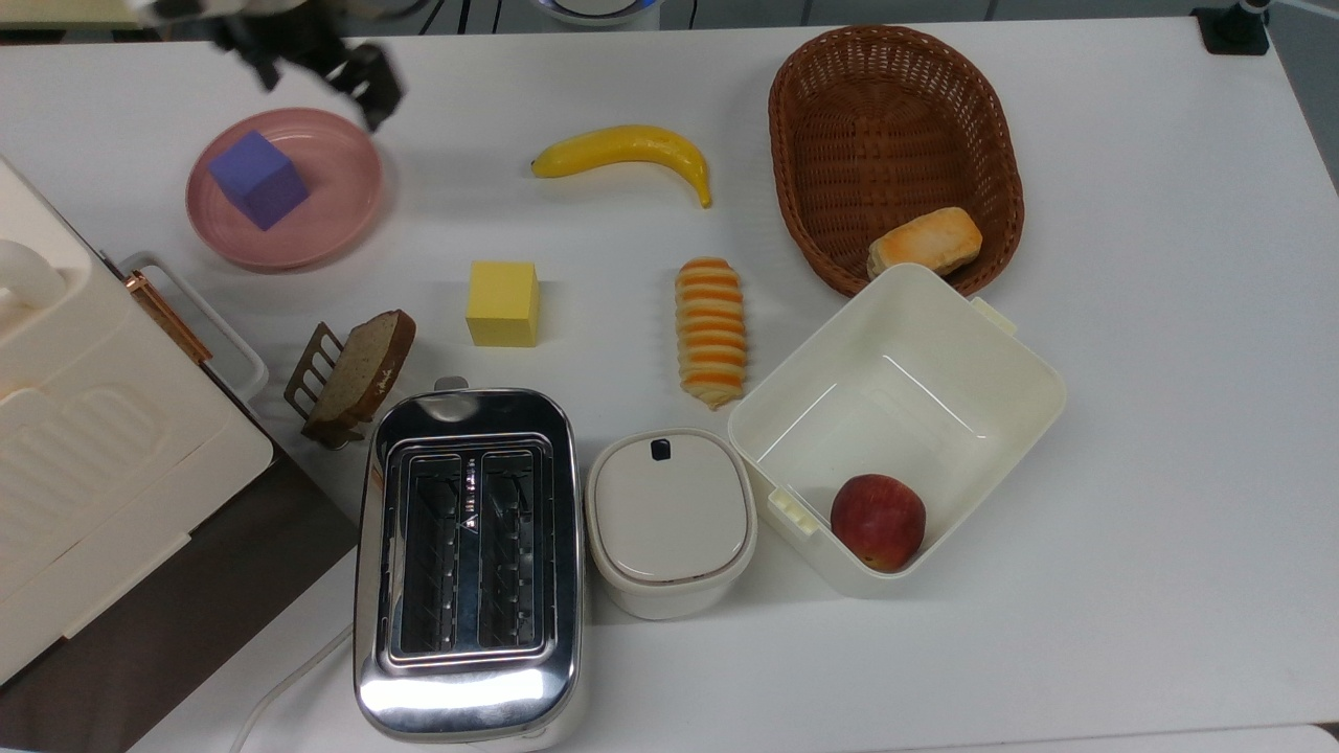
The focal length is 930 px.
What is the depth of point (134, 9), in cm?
57.1
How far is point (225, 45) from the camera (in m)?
0.722
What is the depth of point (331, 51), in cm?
67.4
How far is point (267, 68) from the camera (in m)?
0.755
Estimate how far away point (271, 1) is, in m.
0.593
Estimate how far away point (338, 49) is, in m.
0.679
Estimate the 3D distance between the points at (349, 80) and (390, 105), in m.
0.034
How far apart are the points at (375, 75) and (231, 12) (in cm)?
10.2
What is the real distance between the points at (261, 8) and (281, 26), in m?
0.030
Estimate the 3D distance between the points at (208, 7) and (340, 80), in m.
0.130
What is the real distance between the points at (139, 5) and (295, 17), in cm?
9.2
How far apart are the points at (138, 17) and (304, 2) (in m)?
0.100
